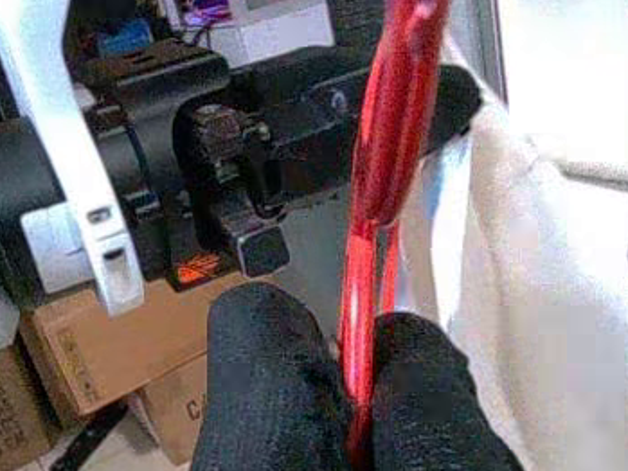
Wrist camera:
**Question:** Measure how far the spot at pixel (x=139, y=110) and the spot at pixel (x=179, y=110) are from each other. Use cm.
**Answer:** Somewhere around 0.9 centimeters.

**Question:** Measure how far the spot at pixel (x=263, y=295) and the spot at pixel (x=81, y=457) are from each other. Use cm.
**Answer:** Somewhere around 151.7 centimeters.

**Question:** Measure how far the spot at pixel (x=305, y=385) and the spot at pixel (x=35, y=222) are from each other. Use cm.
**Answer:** Somewhere around 11.4 centimeters.

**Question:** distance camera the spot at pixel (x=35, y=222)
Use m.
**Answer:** The camera is 0.164 meters from the spot at pixel (x=35, y=222).

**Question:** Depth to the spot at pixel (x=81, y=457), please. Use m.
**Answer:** About 1.461 meters.

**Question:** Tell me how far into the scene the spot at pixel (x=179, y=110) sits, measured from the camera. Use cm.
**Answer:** It's about 17.3 centimeters away.

